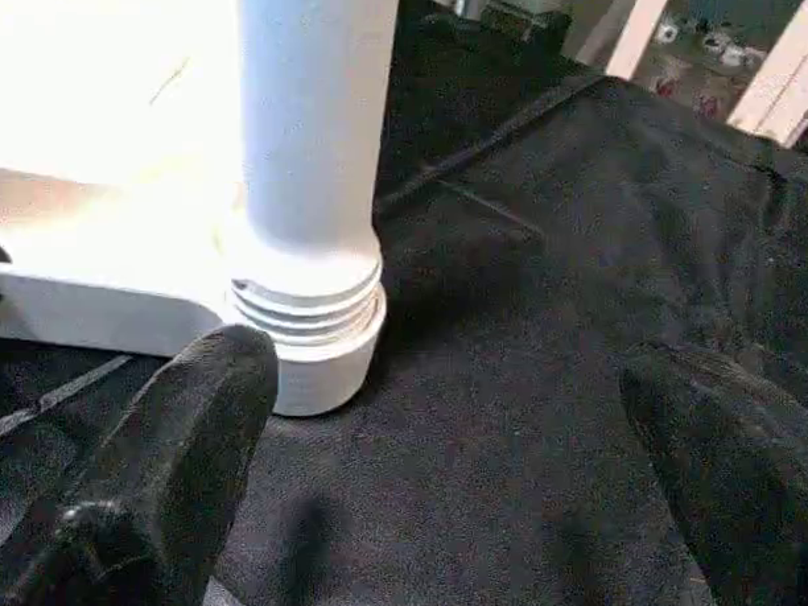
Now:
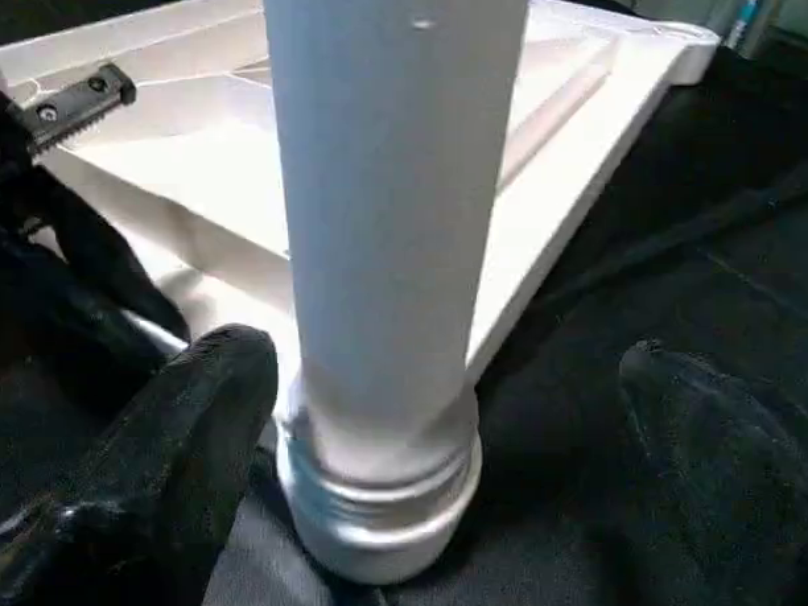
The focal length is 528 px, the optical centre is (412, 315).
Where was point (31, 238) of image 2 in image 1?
out of view
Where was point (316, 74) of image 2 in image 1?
moved
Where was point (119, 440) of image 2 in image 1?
on the gripper
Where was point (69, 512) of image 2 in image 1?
on the gripper
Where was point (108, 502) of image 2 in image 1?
on the gripper
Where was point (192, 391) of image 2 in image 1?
on the gripper
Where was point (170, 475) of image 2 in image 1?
on the gripper
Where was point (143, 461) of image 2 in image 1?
on the gripper
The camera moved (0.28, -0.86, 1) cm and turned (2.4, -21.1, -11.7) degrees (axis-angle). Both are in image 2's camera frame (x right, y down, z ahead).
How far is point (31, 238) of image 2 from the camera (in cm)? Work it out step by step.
In image 1: out of view, so can't triangulate
Depth by eye ≈ 17.9 cm
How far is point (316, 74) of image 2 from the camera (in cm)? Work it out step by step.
In image 1: it moved, so can't triangulate
Depth by eye ≈ 6.9 cm
